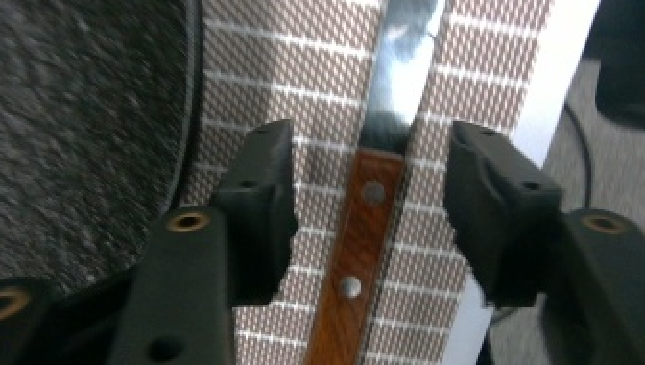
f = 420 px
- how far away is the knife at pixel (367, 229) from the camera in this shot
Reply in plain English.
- The depth at the knife at pixel (367, 229) is 12.0 cm.
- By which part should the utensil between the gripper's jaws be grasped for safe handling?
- By its wooden handle
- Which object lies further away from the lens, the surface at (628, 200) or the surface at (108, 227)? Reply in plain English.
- Of the surface at (628, 200) and the surface at (108, 227), the more remote from the camera is the surface at (628, 200).
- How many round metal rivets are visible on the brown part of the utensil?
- There are two rivets visible.
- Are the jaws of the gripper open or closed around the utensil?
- The jaws of the gripper are open.
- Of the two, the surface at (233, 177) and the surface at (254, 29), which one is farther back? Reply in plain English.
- Between the surface at (233, 177) and the surface at (254, 29), the object deeper in the scene is the surface at (254, 29).
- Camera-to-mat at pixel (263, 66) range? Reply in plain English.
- The camera is separated from the mat at pixel (263, 66) by 10.8 cm.
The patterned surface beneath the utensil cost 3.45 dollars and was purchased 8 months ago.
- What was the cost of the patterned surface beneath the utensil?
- 3.45 dollars
